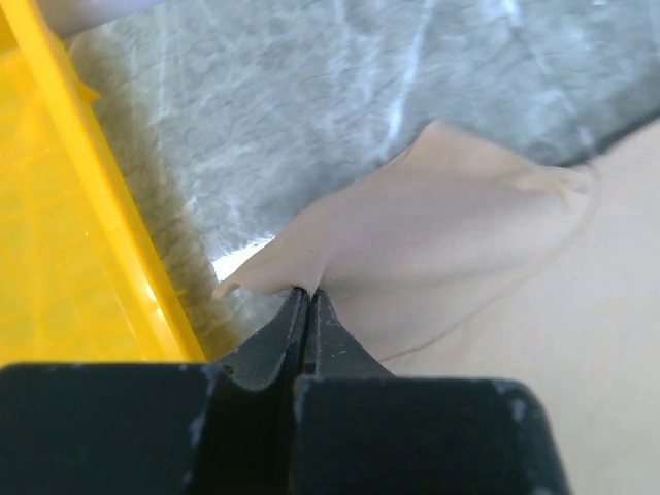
Guess how far the point at (395, 92) is from the lens. Answer in centimetres.
Its depth is about 25.7 cm.
What's the camera depth reading for the point at (297, 103) (centimetres)?
About 25.3 cm.
Distance, the point at (652, 228) to the point at (297, 103) (centimetres)?
It comes to 24.9 cm.
